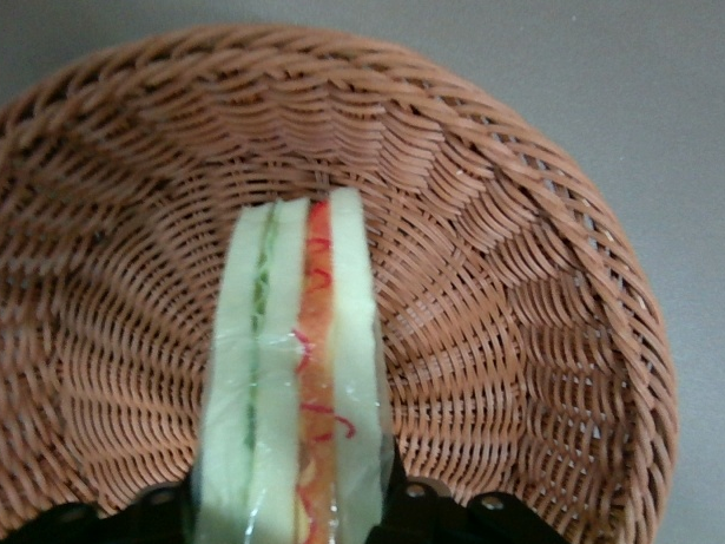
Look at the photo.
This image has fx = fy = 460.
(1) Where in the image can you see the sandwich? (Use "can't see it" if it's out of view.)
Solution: (294, 381)
